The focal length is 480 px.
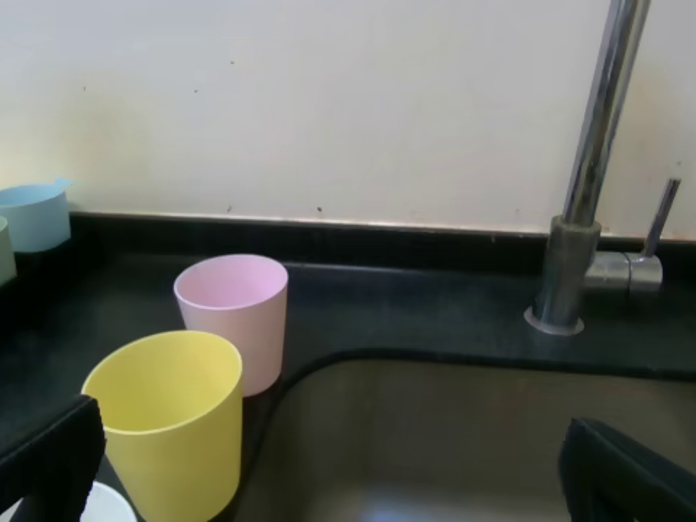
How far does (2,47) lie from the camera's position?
467mm

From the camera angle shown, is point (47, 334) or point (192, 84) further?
point (192, 84)

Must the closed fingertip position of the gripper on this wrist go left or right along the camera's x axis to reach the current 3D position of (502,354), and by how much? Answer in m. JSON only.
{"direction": "right", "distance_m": 0.124}

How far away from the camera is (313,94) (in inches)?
17.95

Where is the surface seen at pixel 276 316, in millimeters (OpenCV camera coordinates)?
(-48, 38, 318)

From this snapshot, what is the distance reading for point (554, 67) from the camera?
1.398 feet

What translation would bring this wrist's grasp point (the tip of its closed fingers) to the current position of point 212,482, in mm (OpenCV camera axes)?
(-65, 75, 136)

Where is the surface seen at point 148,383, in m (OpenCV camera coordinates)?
(-0.111, 0.068, 0.260)

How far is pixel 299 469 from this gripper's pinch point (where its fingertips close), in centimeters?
23.8

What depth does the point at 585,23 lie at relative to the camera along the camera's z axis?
410 millimetres

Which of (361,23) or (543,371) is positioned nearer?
(543,371)

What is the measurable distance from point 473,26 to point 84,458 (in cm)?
43.9

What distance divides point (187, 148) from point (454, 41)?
281 millimetres

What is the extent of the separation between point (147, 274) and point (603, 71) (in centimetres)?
44.7

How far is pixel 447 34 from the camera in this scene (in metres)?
0.42

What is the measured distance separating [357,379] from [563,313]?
0.18 meters

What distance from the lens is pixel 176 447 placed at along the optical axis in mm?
210

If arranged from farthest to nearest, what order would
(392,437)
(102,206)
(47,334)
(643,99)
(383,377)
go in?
1. (102,206)
2. (643,99)
3. (47,334)
4. (383,377)
5. (392,437)

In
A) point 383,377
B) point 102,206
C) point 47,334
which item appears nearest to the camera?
point 383,377

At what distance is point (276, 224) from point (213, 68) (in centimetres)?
16.2

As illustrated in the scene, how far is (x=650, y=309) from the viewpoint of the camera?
0.44 meters

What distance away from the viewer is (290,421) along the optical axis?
0.33 metres

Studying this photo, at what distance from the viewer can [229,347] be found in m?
0.25

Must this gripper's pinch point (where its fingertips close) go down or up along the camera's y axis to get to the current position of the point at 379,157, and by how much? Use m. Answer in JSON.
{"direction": "up", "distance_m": 0.139}

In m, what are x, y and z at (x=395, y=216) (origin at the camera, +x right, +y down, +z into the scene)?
(0.049, -0.046, 0.502)

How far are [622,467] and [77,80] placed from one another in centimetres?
55.3
